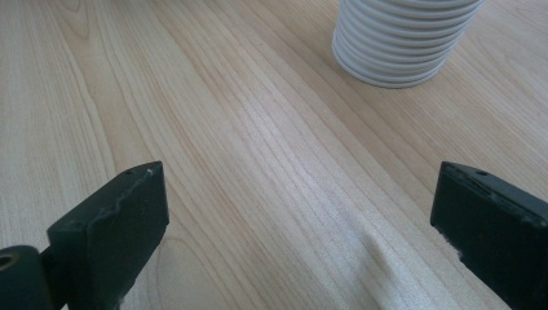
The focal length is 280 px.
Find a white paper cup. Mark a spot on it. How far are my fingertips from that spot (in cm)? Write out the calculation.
Where the fingertips would meet: pixel (295, 171), depth ≈ 11.2 cm
White paper cup: pixel (396, 35), depth ≈ 14.2 cm
Forward = object depth - fingertip depth = 14.2 - 11.2 = 3.0 cm
Right of the fingertips ≈ 5.4 cm
Down from the fingertips ≈ -6.7 cm
Straight-line distance = sqrt(forward^2 + right^2 + down^2) = sqrt(3.0^2 + 5.4^2 + (-6.7)^2) = 9.1 cm
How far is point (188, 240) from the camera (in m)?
0.132
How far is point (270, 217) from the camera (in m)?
0.136
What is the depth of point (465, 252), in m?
0.077
